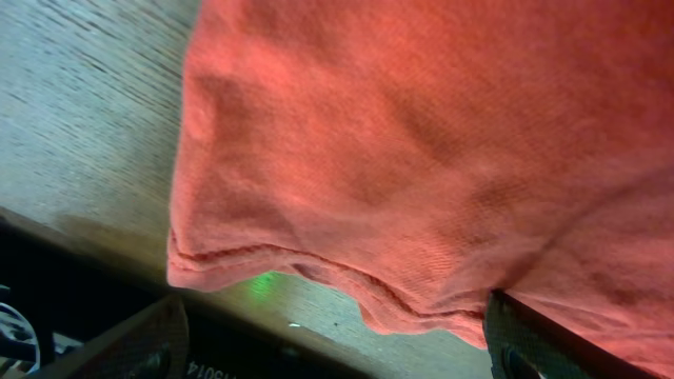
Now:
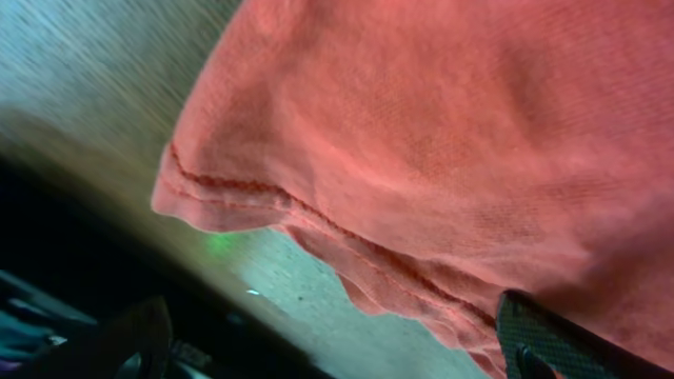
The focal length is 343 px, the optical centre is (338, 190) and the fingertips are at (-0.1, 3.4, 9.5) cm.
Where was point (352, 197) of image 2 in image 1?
[330, 233]
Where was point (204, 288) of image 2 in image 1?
[253, 328]
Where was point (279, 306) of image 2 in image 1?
[322, 334]
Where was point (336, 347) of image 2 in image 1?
[388, 363]
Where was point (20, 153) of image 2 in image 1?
[80, 245]
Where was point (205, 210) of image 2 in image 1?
[208, 276]
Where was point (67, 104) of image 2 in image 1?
[99, 203]
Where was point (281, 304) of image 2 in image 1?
[323, 332]
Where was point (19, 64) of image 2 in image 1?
[58, 183]
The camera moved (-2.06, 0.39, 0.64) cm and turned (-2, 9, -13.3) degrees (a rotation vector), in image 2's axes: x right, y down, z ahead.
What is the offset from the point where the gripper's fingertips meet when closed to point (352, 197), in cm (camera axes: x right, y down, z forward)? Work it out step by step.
In image 1: (330, 233)
Lens distortion: small
With the camera's turn undone = (330, 233) rotated by (2, -9, 13.3) degrees = (268, 212)
Parallax in x = 268 - 352 = -84 px
Pixels from centre = 268 - 338 = -70 px
Depth = (focal length * move right - pixels from centre * move ahead) / parallax = (343 * (-2.06) - (-70) * 0.64) / (-84) = (-706.58 - (-44.8)) / (-84) = -661.78 / (-84) = 7.9 cm
Right of the camera = (x - centre x) * depth / focal length = (352 - 338) * 7.9 / 343 = 0.3 cm
Down from the camera = (y - centre y) * depth / focal length = (197 - 190) * 7.9 / 343 = 0.2 cm
From the fingertips = (right, down, depth) - fingertips = (0.3, 0.2, 7.9) - (-0.1, 3.4, 9.5) = (0.4, -3.2, -1.6) cm
Between the fingers? no
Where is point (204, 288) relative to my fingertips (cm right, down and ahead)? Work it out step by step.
In image 1: (253, 328)
Lens distortion: small
With the camera's turn undone = (253, 328) rotated by (2, -9, 13.3) degrees = (165, 292)
Parallax in x = 165 - 204 = -39 px
Pixels from centre = 165 - 338 = -173 px
Depth = (focal length * move right - pixels from centre * move ahead) / parallax = (343 * (-2.06) - (-173) * 0.64) / (-39) = (-706.58 - (-110.72)) / (-39) = -595.86 / (-39) = 15.3 cm
Right of the camera = (x - centre x) * depth / focal length = (204 - 338) * 15.3 / 343 = -6.0 cm
Down from the camera = (y - centre y) * depth / focal length = (288 - 190) * 15.3 / 343 = 4.4 cm
From the fingertips = (right, down, depth) - fingertips = (-6.0, 4.4, 15.3) - (-0.1, 3.4, 9.5) = (-5.9, 1.0, 5.8) cm
Between the fingers? no
